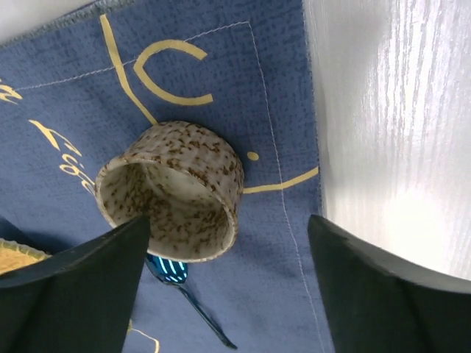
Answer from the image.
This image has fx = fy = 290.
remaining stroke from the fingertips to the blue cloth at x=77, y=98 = 49 mm.
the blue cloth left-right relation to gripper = Left.
